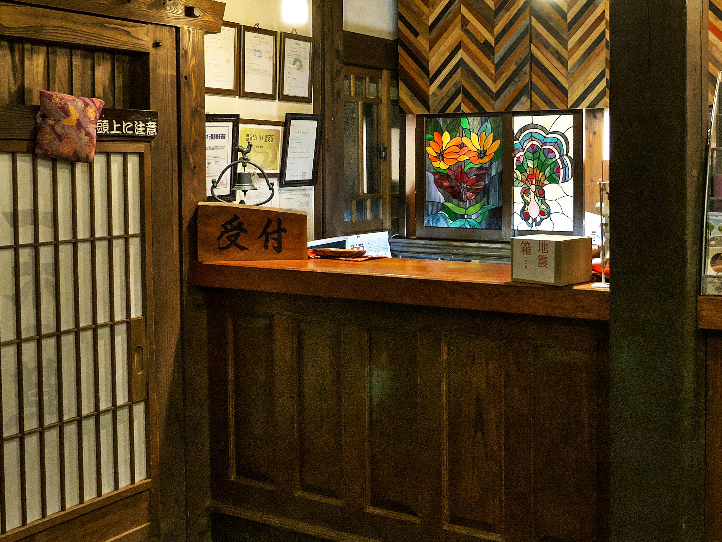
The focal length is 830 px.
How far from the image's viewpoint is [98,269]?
3293 mm

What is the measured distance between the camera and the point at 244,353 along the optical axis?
3.55m

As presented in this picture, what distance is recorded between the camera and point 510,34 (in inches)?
198

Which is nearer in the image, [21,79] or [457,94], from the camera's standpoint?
[21,79]

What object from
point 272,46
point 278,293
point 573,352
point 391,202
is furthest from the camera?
point 391,202

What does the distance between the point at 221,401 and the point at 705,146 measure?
7.32ft

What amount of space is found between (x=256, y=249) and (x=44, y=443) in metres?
1.04

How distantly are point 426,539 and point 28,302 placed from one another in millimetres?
1629

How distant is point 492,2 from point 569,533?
3.47 m

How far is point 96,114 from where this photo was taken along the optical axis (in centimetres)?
311

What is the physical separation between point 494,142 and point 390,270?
2.35 m

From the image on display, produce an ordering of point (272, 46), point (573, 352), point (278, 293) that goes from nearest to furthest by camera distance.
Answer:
point (573, 352)
point (278, 293)
point (272, 46)

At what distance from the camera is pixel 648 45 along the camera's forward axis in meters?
2.26

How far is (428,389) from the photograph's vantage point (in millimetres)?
3004

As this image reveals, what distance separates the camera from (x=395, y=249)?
5.64 meters

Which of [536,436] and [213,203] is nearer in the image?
[536,436]

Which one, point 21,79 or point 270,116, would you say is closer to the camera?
point 21,79

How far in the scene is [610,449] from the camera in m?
2.50

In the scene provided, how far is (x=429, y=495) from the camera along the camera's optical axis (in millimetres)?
3044

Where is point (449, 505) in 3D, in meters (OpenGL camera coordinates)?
(0.32, -0.82, -3.01)

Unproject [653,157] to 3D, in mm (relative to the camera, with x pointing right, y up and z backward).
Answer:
(843, 325, -2294)

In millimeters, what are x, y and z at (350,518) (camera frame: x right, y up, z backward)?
(-27, -925, -3264)

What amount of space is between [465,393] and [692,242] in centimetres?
99
